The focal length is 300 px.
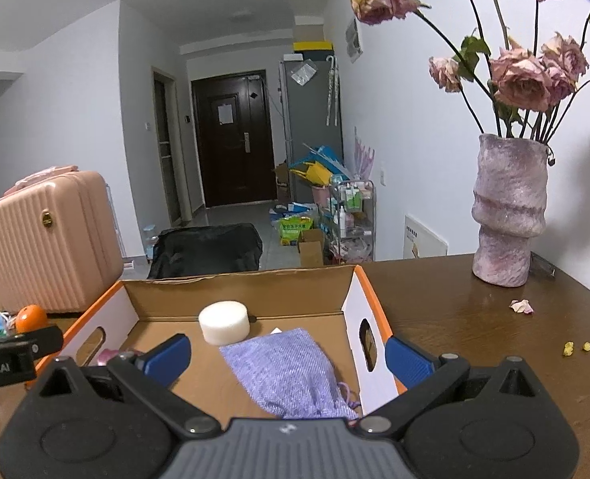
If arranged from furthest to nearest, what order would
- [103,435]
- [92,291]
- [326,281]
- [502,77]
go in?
[92,291] → [326,281] → [502,77] → [103,435]

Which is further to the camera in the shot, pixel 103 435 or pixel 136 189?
pixel 136 189

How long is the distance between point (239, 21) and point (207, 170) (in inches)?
94.44

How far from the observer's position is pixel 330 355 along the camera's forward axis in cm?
31.0

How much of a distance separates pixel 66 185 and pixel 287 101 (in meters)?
2.656

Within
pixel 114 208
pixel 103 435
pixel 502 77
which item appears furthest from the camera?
pixel 114 208

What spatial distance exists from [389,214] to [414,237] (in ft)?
1.336

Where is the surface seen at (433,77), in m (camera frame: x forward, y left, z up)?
(0.406, -0.229, 0.276)

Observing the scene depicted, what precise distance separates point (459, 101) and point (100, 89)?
278.8cm

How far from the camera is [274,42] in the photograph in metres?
3.896

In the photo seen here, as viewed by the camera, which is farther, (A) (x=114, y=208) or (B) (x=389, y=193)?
(A) (x=114, y=208)

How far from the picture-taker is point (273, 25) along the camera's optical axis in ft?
11.265

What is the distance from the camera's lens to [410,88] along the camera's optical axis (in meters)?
1.163

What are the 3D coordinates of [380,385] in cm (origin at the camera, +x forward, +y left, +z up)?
(21.1, -6.9, -11.5)

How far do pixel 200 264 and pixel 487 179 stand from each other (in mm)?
1131

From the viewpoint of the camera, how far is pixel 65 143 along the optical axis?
7.115 feet

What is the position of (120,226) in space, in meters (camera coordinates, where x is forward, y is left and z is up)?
(2.520, 1.665, 0.161)

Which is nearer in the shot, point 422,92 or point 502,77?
point 502,77

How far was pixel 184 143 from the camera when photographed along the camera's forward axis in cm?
385.8

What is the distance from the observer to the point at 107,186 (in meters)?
2.371

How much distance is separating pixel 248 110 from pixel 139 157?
224.0cm

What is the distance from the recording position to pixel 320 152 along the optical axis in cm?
247.1

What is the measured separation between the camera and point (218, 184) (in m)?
4.677
